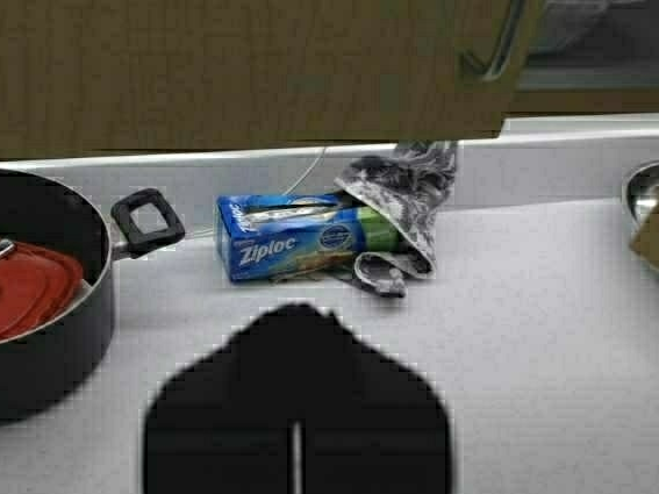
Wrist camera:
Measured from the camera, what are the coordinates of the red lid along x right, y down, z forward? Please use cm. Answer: (-26.4, -0.5, 69.3)
